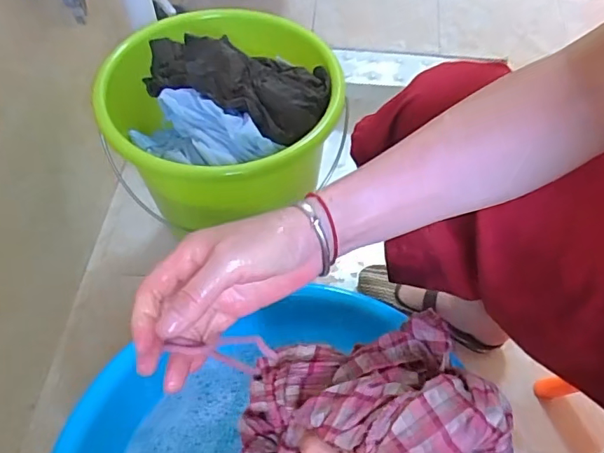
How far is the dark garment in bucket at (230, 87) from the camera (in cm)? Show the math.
Edges: (149, 48), (328, 104)
Actual size ≈ 25.2 cm
Size in the image = √((328 − 149)² + (104 − 48)²) = 188 px
Focal length ≈ 500 px
Distance from the camera = focal length × actual size ÷ size in the image = 500 × 25.2 ÷ 188 = 67.0 cm
